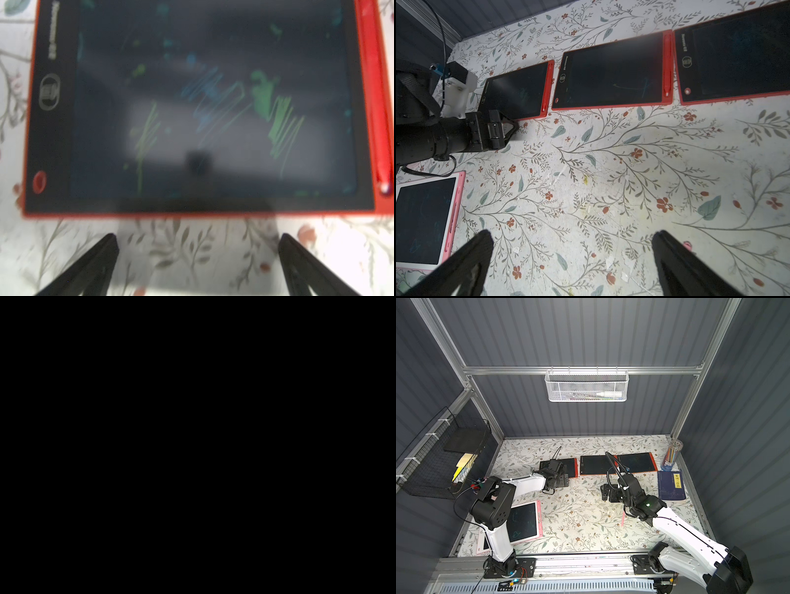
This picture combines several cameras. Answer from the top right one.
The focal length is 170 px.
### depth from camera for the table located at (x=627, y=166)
26.4 cm

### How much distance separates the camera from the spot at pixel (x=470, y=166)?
35.9 cm

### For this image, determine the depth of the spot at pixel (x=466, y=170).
35.9 cm

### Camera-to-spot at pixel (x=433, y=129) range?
21.1 cm

